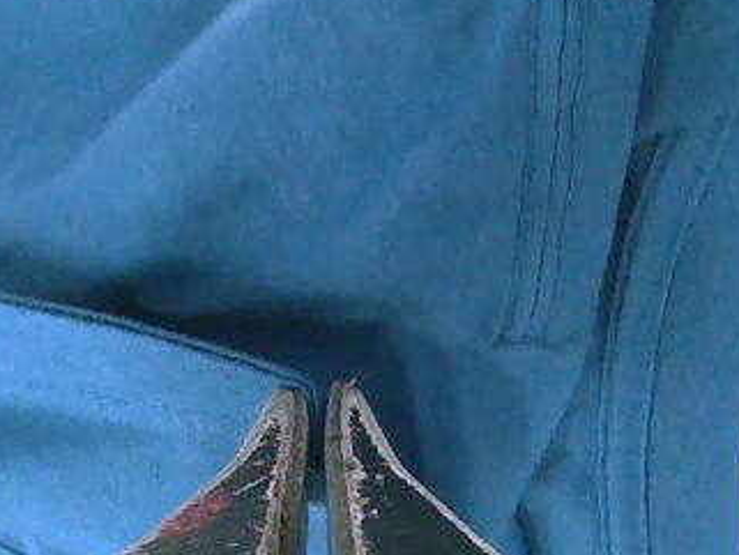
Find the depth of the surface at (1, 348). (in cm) It's 17.5 centimeters away.
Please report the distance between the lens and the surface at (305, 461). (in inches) About 4.4 inches.
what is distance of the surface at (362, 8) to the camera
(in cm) That's 13.8 centimeters.
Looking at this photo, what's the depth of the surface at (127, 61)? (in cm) 18.3 centimeters, roughly.
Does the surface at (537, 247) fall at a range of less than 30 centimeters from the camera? yes
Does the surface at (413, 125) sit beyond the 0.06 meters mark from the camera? yes
